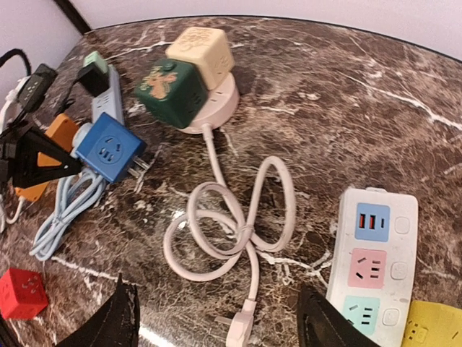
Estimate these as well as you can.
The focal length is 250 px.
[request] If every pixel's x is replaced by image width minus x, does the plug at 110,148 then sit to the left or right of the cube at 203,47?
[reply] Right.
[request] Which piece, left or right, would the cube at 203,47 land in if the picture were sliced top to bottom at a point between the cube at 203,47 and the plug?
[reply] Right.
